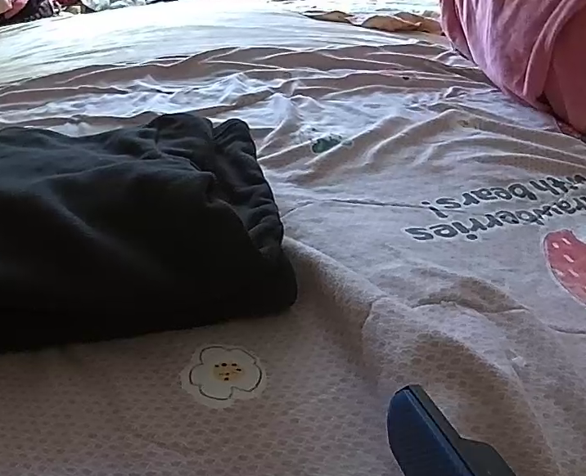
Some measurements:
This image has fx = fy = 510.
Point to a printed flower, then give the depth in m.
(224, 374), 0.200 meters
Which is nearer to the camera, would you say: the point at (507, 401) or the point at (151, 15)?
In this photo, of the point at (507, 401) and the point at (151, 15), the one closer to the camera is the point at (507, 401).
